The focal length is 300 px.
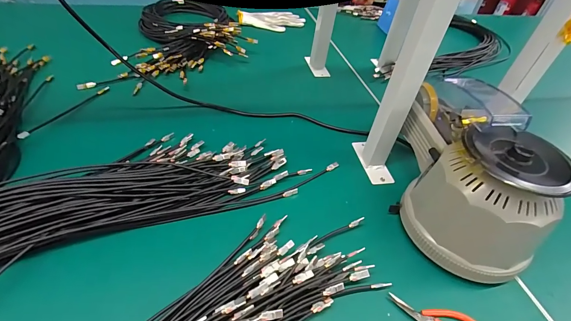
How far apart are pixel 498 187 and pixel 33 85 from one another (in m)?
0.774

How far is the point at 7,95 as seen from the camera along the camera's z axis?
1.790ft

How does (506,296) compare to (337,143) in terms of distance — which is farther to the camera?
(337,143)

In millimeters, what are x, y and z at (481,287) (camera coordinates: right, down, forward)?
(240, 155, 374)

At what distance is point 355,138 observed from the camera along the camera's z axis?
1.810ft

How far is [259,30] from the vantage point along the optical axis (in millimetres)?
888

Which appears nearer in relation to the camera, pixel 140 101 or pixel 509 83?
pixel 509 83

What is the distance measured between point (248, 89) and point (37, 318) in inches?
19.61

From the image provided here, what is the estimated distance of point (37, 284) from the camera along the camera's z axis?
336 millimetres

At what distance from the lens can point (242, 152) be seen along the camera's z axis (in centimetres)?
47.5

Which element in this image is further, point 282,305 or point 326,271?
point 326,271

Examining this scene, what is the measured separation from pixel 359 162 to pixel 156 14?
710mm

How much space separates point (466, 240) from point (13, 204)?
0.542 m

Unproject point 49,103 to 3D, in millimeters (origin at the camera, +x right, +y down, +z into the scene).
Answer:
(-424, -102, 548)

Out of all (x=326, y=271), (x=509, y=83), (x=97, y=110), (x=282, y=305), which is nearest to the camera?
(x=282, y=305)

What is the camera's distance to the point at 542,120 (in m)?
0.751

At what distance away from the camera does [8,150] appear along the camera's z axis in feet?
1.454

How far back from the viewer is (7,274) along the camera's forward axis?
31.8cm

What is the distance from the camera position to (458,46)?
104.8cm

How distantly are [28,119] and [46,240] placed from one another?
0.281 m

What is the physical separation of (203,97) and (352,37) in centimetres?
69.6

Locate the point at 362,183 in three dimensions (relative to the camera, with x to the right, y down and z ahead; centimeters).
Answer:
(12.0, 3.6, 47.7)

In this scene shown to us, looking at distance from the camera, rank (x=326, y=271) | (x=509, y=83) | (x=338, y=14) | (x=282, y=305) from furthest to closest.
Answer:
1. (x=338, y=14)
2. (x=509, y=83)
3. (x=326, y=271)
4. (x=282, y=305)
